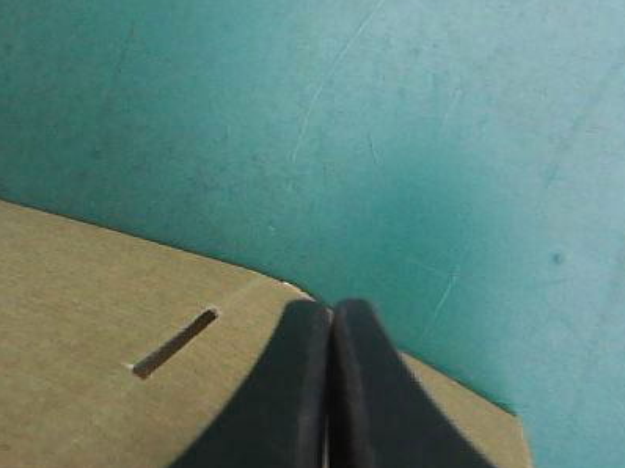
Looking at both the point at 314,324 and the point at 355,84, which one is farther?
the point at 355,84

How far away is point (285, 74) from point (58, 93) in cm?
8.7

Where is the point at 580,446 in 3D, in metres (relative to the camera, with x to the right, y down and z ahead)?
(0.093, 0.073, 0.280)

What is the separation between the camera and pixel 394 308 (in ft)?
0.93

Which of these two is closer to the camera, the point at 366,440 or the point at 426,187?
the point at 366,440

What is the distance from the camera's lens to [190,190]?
289 mm

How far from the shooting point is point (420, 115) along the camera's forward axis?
0.27m

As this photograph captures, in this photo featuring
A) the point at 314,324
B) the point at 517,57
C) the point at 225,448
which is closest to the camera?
the point at 225,448

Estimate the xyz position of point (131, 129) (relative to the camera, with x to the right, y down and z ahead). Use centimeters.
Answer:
(-6.8, -3.9, 28.9)

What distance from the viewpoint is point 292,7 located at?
27.6 cm

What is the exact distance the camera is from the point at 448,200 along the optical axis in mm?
276

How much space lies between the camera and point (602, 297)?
27.3cm

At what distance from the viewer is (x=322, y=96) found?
0.912ft

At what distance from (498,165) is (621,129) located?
0.141ft

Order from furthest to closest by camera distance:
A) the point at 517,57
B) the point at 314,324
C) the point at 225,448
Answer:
the point at 517,57, the point at 314,324, the point at 225,448

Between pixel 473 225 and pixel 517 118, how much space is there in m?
0.04

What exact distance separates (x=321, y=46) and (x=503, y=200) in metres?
0.09

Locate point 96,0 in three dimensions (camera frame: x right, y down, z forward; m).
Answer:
(-0.081, -0.087, 0.285)

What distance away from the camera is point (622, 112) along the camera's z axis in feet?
0.87

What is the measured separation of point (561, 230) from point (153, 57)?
0.526 ft

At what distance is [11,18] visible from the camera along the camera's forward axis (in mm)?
291

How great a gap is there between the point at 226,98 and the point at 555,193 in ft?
0.40

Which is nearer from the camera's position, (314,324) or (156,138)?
(314,324)
